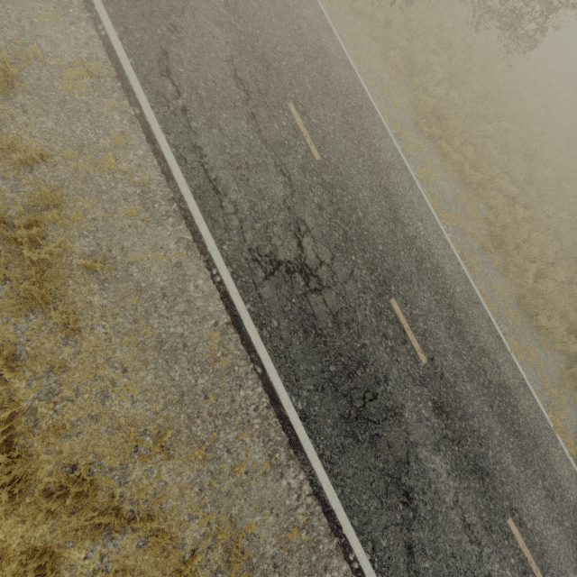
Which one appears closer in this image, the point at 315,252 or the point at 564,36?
the point at 315,252

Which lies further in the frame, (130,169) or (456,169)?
(456,169)

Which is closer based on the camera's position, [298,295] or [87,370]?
[87,370]

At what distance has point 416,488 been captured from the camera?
6.10 meters

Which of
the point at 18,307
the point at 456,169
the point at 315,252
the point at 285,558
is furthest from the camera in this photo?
the point at 456,169

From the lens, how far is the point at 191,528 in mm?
4512

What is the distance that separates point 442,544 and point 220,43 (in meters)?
12.6

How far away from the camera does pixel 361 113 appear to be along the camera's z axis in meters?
9.11

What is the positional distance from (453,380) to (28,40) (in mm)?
11843

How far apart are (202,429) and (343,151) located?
768cm

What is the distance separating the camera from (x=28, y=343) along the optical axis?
4.33 metres

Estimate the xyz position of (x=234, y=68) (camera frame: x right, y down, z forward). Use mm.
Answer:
(-1353, -5560, 7277)

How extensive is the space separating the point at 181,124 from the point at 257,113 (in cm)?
196

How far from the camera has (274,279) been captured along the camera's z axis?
6125mm

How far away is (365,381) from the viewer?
20.7ft

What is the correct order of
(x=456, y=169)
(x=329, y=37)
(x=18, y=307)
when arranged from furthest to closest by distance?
(x=456, y=169) > (x=329, y=37) > (x=18, y=307)

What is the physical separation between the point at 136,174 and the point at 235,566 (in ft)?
23.3

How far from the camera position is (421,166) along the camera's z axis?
10062 mm

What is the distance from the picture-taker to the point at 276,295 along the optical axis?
604cm

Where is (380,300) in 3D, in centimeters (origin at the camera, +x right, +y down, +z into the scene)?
(226, 30, 711)

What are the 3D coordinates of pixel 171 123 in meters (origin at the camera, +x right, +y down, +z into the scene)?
(-2.50, -3.55, 6.18)

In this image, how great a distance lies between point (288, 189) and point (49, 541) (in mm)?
7268

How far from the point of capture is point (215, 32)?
7.34 metres
